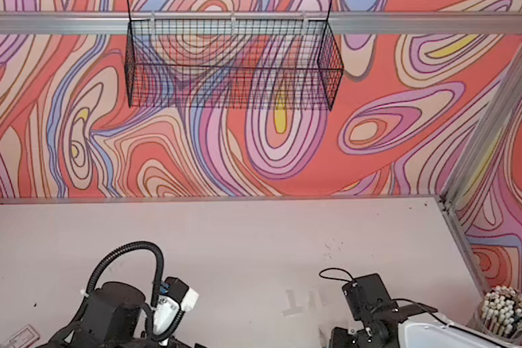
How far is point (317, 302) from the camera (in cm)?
104.2
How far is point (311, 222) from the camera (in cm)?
119.1
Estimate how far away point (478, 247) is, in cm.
116.5
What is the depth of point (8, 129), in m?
1.112
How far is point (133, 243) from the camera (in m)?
0.583
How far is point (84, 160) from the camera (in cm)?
117.5
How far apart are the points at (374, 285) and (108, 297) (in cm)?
43.2
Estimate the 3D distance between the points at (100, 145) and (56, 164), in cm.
12.5
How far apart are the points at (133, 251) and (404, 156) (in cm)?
86.1
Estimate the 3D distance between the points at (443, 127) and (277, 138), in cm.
37.2
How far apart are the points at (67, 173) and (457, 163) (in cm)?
95.0
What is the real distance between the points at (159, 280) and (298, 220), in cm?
63.4
